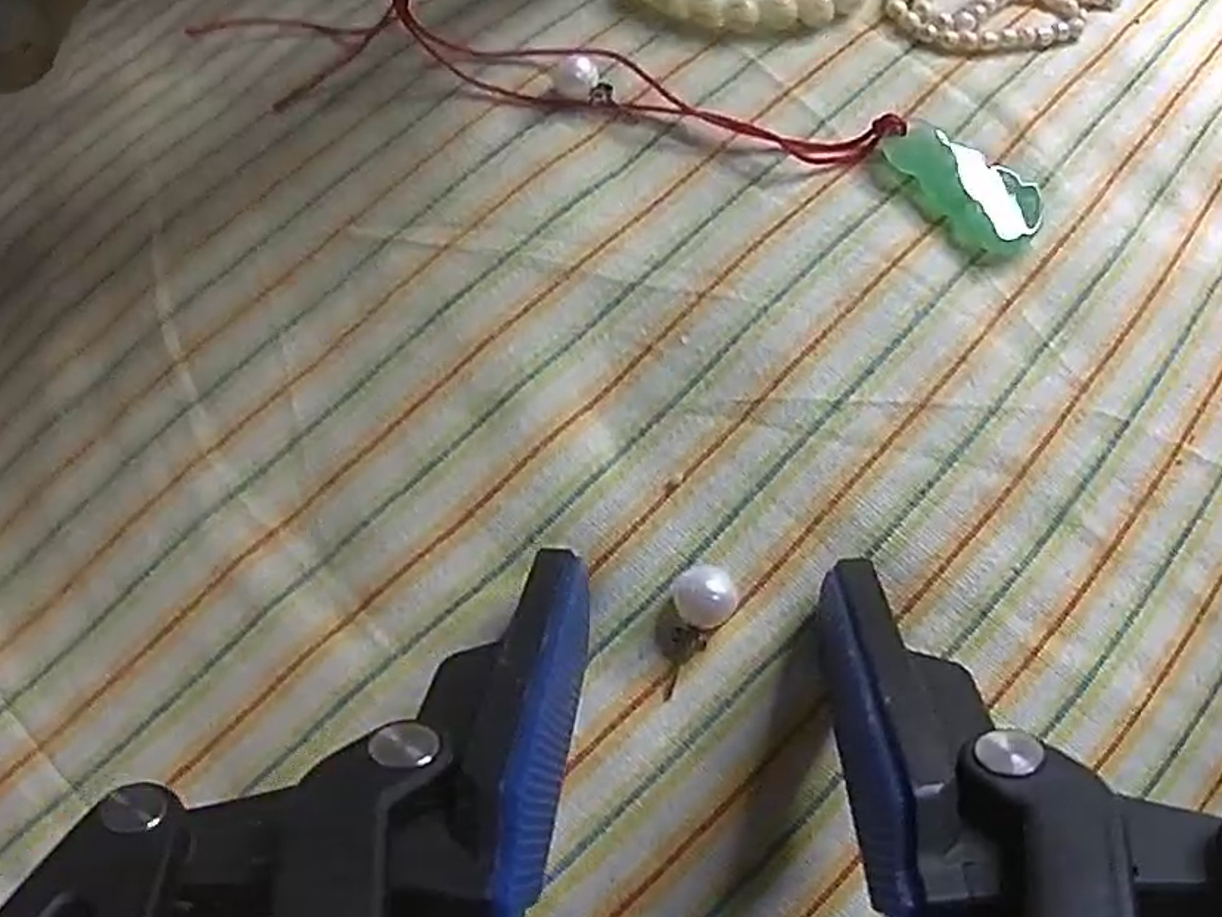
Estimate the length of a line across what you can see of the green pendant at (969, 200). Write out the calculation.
Actual span ≈ 3.2 cm
Opposite edges: (879, 148), (1030, 235)
Span in pixels = √((1030 - 879)² + (235 - 148)²) = 174 px
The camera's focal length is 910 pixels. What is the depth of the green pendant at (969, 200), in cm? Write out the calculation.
Depth = focal length · actual span / span in pixels = 910 · 3.2 / 174 = 16.7 cm
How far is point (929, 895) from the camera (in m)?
0.064
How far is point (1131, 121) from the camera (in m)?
0.164
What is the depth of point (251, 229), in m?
0.152
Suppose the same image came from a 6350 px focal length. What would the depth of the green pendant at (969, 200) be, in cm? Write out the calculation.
Depth = focal length · actual span / span in pixels = 6350 · 3.2 / 174 = 116.8 cm
